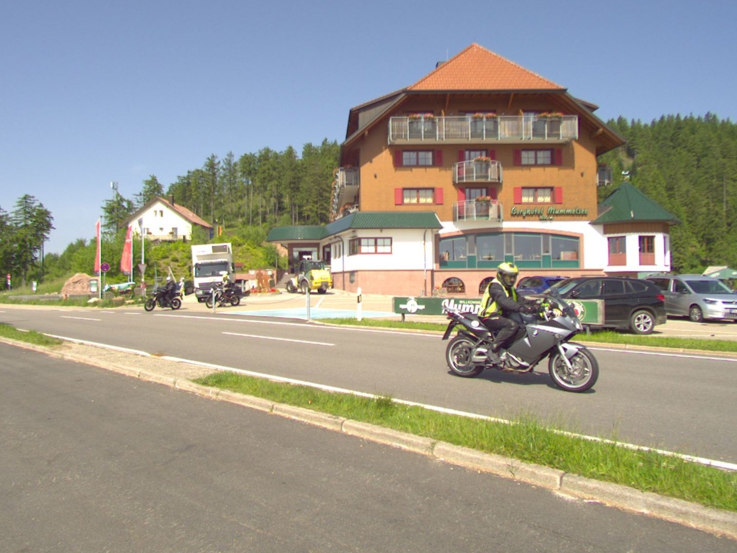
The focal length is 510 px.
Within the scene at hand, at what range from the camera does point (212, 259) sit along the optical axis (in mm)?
33437

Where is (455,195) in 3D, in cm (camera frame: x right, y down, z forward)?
(657, -611, 4013)

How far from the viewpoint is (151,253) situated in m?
69.0

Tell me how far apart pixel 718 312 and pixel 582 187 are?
23.0 meters

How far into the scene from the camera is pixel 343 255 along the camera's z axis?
41.4 m

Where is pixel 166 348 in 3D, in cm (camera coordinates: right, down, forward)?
(-435, 150, 1068)

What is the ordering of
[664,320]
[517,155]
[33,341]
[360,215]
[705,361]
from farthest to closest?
[517,155], [360,215], [664,320], [33,341], [705,361]

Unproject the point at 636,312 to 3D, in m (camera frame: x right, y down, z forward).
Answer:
(7.39, 0.95, 15.02)

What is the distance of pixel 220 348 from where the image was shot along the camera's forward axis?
10.7 metres

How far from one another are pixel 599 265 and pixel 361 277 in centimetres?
1834

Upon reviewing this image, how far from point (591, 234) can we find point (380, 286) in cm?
1684

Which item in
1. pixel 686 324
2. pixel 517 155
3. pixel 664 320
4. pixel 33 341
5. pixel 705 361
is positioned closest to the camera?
pixel 705 361

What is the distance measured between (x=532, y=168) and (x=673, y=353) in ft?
106

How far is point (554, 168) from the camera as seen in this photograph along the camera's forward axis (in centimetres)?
4082

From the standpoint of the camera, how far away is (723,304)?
19881 millimetres

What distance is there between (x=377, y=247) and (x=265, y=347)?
91.9ft

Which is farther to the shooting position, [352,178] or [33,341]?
[352,178]

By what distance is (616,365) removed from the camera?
895 centimetres

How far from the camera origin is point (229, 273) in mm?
33504

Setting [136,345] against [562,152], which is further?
[562,152]

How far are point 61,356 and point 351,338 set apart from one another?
6542 mm

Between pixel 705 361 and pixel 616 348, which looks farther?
pixel 616 348

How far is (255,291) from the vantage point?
3700cm
